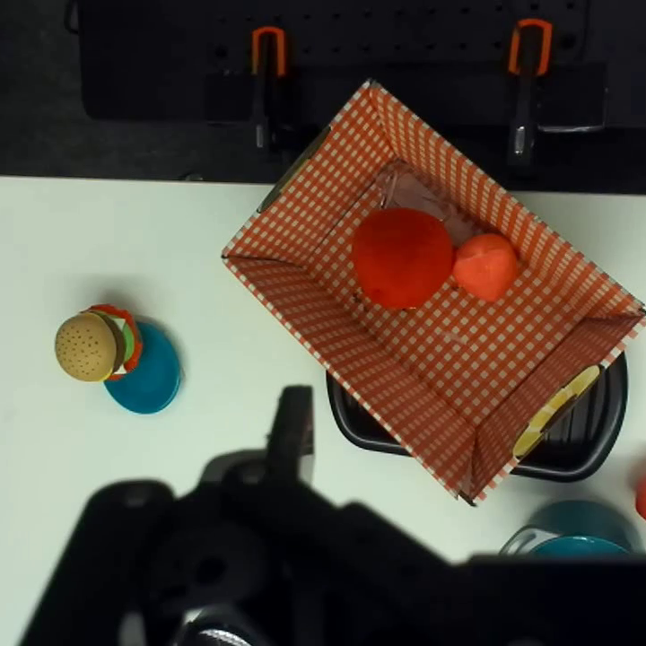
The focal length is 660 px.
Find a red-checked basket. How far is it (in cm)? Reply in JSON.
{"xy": [451, 366], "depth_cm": 56.1}
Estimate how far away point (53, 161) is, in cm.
164.9
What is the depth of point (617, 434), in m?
0.56
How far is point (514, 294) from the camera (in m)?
0.55
